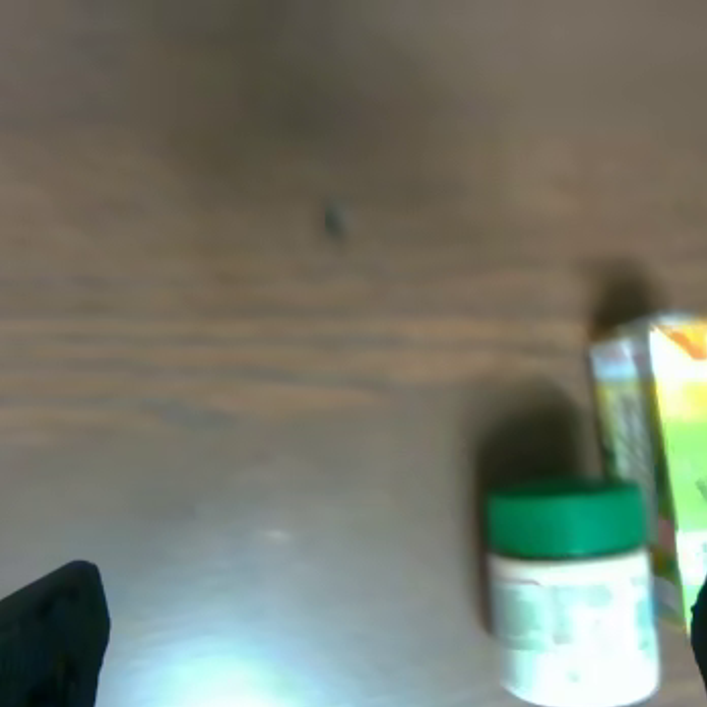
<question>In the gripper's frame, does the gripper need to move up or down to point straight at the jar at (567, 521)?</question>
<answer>down</answer>
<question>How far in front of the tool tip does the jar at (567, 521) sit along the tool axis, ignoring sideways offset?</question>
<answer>~5.4 inches</answer>
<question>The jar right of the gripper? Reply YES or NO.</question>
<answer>YES</answer>
